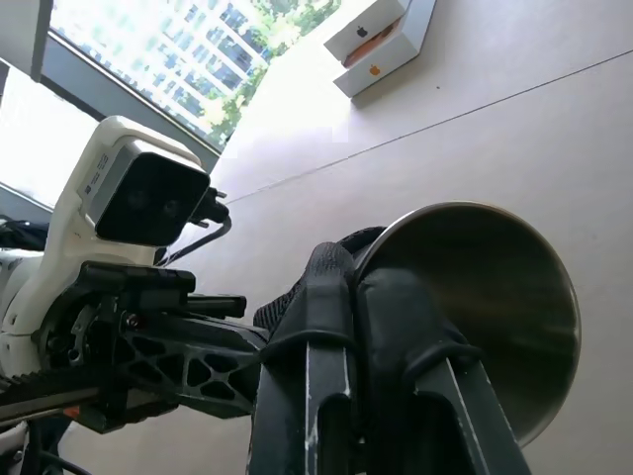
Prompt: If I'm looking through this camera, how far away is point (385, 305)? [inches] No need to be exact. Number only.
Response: 3

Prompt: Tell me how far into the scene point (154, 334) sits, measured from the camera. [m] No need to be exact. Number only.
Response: 0.13

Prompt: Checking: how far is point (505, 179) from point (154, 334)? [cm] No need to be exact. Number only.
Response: 20

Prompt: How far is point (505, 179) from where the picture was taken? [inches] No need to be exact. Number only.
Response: 9

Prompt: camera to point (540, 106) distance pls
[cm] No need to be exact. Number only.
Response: 23

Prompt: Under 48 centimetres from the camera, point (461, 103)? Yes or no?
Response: yes

